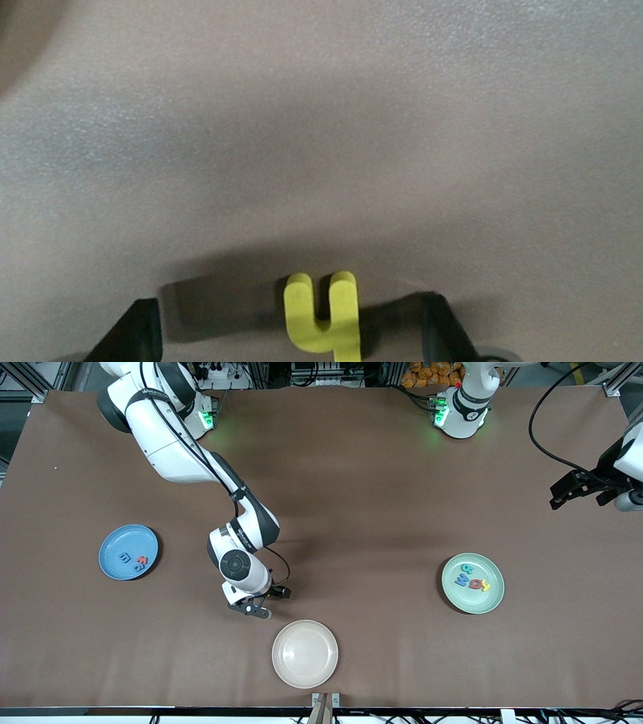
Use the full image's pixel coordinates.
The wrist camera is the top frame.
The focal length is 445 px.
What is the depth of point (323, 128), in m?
0.137
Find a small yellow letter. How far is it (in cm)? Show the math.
Position in the image: (345, 329)
Edges: (285, 327), (358, 323)
Apparent size = sqrt((358 - 285)^2 + (327 - 323)^2) = 73 px
Actual size ≈ 2.3 cm
Depth = focal length * actual size / apparent size = 445 * 2.3 / 73 = 14.0 cm
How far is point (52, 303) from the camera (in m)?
0.149
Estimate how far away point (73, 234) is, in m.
0.145
